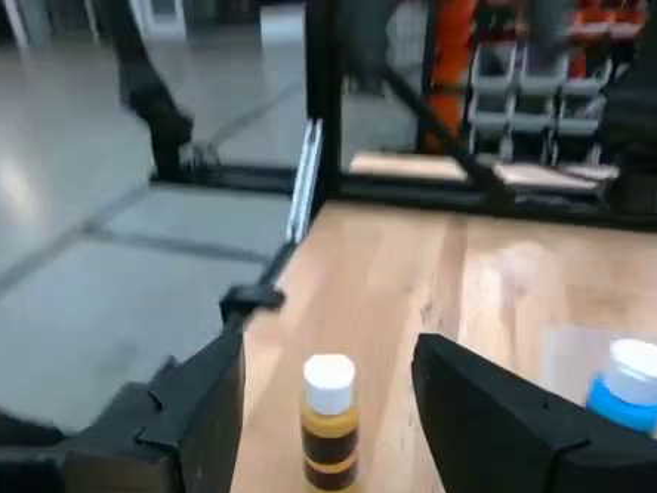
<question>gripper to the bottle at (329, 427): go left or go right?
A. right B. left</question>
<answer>A</answer>
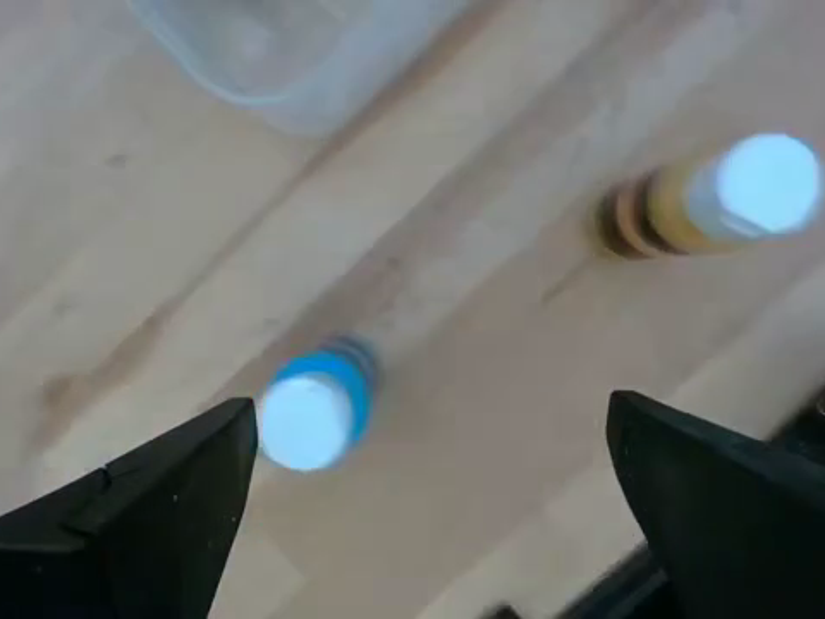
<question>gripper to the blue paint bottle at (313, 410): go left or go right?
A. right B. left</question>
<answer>B</answer>
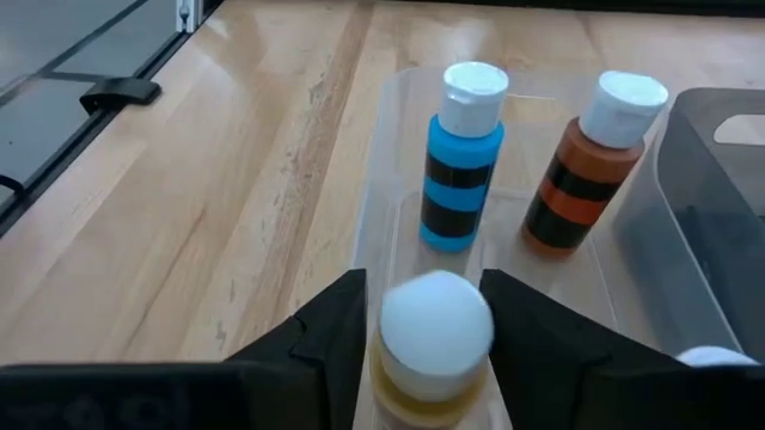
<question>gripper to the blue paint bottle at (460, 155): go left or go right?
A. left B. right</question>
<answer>B</answer>
